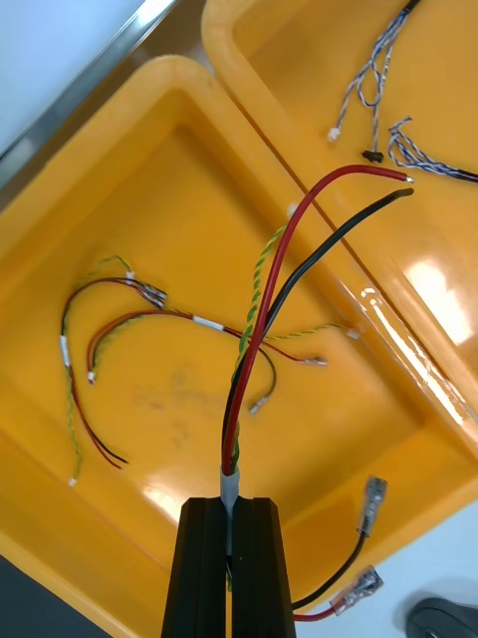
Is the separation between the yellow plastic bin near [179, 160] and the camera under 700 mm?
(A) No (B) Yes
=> B
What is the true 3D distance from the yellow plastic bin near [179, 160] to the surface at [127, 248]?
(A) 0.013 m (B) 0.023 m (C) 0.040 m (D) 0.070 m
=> D
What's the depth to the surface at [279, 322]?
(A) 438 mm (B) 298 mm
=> B
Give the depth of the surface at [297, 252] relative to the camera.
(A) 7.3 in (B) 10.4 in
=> B
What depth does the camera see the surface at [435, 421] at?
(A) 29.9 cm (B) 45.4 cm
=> A
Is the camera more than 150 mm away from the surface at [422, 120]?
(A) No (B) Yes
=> B
